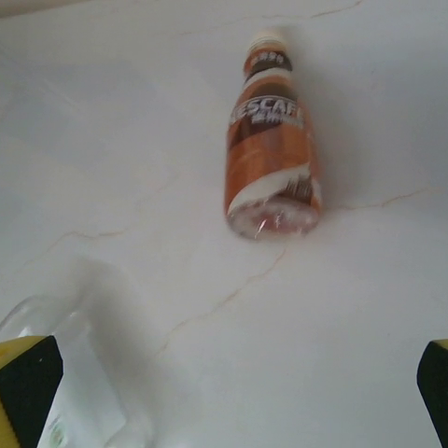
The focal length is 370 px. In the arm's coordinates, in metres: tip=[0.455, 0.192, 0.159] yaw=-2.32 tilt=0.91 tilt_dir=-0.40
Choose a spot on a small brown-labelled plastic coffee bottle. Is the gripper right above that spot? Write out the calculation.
Small brown-labelled plastic coffee bottle: at (272, 140)
Spot straight below the gripper: (334, 360)
Error right in the image ~ -0.015 m
Error up in the image ~ 0.119 m
Image right, in the arm's axes = (cos(yaw), sin(yaw)) = (cos(-2.32), sin(-2.32)) = (-0.681, -0.732)
Image up, in the arm's axes = (-sin(yaw), cos(yaw)) = (0.732, -0.681)
Move = error right * image right + error up * image up = -0.015 * (-0.681, -0.732) + 0.119 * (0.732, -0.681) = (0.097, -0.070) m
Goal = tip + move = (0.455, 0.192) + (0.097, -0.070) = (0.552, 0.122) m
Distance to move = sqrt(0.097**2 + (-0.070)**2) = 0.120 m
Lined up (within 0.02 m)? 0.120 >= 0.02, so no
